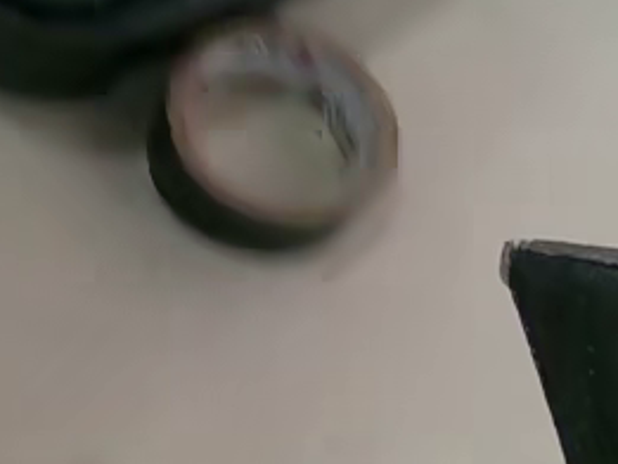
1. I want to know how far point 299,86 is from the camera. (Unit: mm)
209
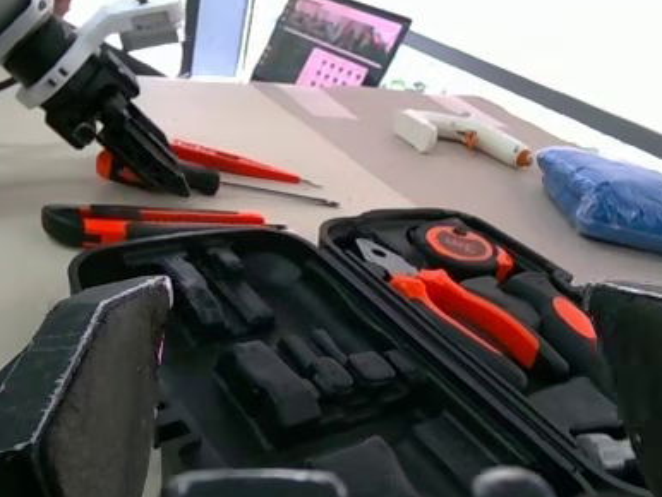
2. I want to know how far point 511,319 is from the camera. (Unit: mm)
359
